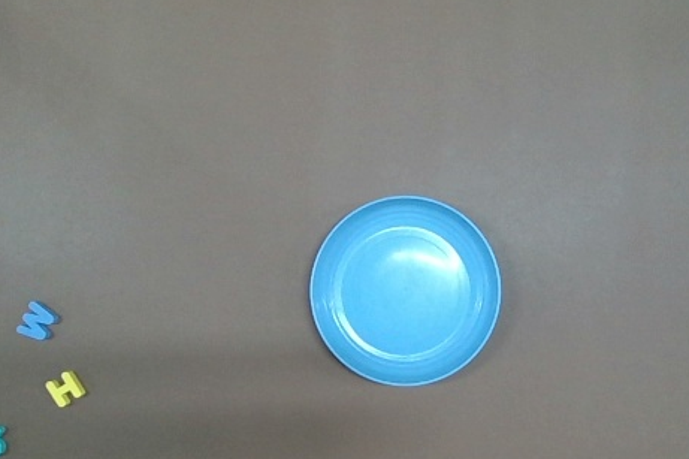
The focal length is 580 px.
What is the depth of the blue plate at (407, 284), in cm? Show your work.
True size ≈ 19.8 cm
Edges: (310, 290), (499, 290)
Size in pixels = 499 - 310 = 189 px
Depth = focal length * true size / size in pixels = 580 * 19.8 / 189 = 60.8 cm
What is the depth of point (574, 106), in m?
0.61
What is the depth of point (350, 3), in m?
0.61
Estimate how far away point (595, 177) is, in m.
0.62
